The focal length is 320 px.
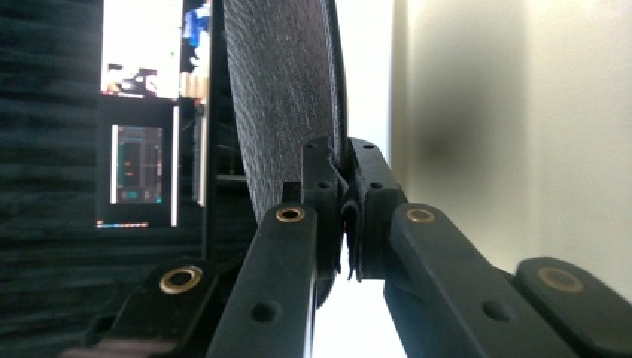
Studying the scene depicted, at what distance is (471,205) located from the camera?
0.19 metres

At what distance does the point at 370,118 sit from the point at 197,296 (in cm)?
27.0

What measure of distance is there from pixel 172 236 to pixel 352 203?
2.06 metres

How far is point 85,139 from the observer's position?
1.84 meters

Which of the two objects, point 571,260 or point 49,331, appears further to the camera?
point 49,331

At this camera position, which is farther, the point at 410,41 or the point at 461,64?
the point at 410,41

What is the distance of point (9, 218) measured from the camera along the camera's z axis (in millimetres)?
1756

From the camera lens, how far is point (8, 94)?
1.76 metres

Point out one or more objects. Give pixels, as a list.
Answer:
- plate (288, 96)

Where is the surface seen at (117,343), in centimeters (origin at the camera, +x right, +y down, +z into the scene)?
(-3.1, 2.6, 5.0)

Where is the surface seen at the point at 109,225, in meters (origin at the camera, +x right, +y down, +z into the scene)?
(-0.994, 0.224, 1.545)

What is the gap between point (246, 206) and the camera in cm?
196.8

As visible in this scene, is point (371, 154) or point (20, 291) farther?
point (20, 291)

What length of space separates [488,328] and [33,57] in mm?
2459

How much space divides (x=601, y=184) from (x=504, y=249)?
0.181 ft

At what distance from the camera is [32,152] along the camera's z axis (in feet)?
5.84

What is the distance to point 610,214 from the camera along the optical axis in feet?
0.42

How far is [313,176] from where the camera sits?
9.8cm
